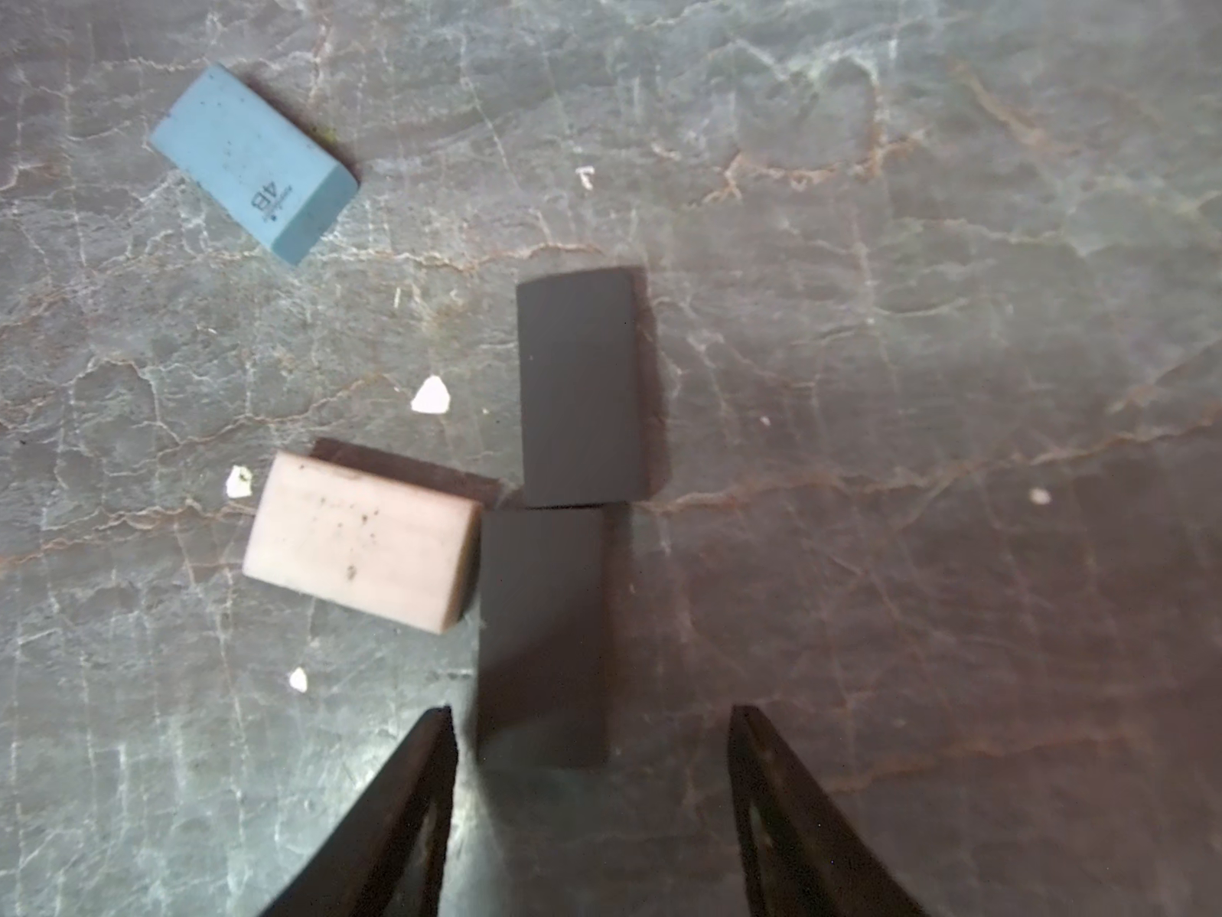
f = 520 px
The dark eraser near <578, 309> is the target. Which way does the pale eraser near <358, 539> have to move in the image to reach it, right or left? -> right
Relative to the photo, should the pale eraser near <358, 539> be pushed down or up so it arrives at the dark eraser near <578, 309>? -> up
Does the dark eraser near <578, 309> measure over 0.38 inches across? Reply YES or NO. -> YES
